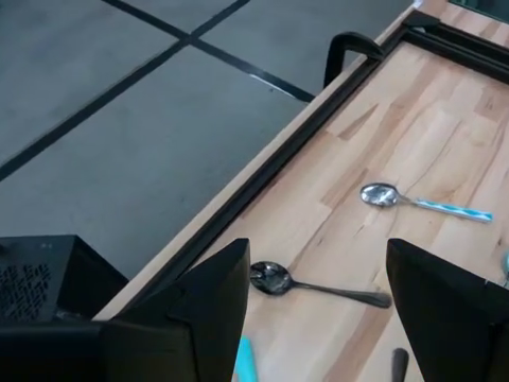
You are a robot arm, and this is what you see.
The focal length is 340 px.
**Question:** How far do the fingertips need to slide left or right to match up with the handle at pixel 376,298?
A. left 9 cm
B. right 9 cm
**Answer:** B

**Question:** Which horizontal and vertical shift centers the end effector on the dark shiny spoon at pixel 274,281?
A. left 3 cm, down 17 cm
B. left 3 cm, up 17 cm
C. right 3 cm, down 17 cm
D. right 3 cm, up 17 cm
**Answer:** A

**Question:** Gripper vs the handle at pixel 376,298 in the camera picture: move up or move down to point straight at it?
A. down
B. up
**Answer:** A

**Question:** Tell me the distance from the viewpoint to the handle at pixel 376,298.
A. 40 cm
B. 19 cm
**Answer:** A

